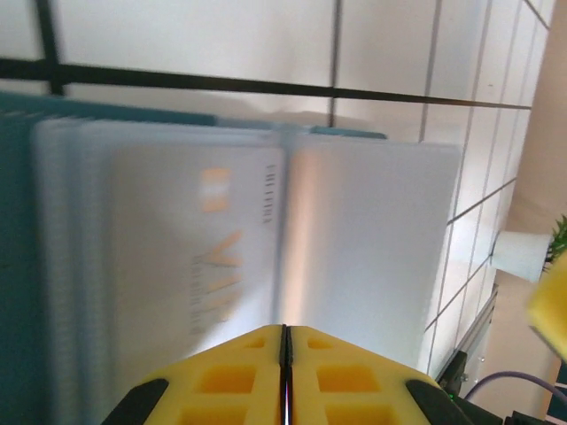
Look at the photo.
[INFO] distance camera to pixel (41, 394) (cm): 7.8
[INFO] pixel (544, 50) depth (from camera) (cm): 46.7
[INFO] pixel (236, 17) depth (cm): 10.0
